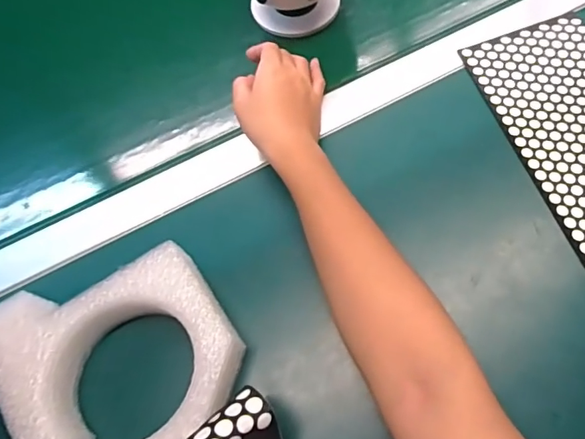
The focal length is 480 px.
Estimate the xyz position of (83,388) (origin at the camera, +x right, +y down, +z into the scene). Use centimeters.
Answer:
(-15.2, 12.9, 39.8)

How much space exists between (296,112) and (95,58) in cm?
65.1

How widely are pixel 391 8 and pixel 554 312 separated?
0.36 meters

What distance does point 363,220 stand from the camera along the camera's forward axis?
358 mm

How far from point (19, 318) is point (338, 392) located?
232 millimetres

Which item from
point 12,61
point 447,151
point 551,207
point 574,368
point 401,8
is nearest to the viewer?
point 574,368

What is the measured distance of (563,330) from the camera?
333 millimetres

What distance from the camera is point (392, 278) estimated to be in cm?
32.5

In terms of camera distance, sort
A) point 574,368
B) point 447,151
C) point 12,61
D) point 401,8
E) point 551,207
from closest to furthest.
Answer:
1. point 574,368
2. point 551,207
3. point 447,151
4. point 401,8
5. point 12,61

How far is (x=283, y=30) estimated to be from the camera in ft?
1.67

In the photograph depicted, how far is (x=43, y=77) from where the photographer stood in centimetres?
92.7

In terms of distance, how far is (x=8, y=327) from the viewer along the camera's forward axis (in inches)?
15.03

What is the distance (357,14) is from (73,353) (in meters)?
0.41

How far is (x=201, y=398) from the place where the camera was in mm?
337

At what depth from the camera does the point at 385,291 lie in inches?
12.70

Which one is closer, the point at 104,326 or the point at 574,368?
the point at 574,368

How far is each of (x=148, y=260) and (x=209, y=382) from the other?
10.4 cm

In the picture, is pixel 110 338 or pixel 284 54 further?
pixel 284 54

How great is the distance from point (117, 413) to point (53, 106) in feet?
2.36

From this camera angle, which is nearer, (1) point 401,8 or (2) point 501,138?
(2) point 501,138

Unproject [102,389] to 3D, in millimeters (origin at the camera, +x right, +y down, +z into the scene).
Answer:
(-140, 132, 403)

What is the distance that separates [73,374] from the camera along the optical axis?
0.39 metres

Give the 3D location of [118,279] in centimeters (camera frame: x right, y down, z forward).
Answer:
(-12.1, 4.5, 38.4)
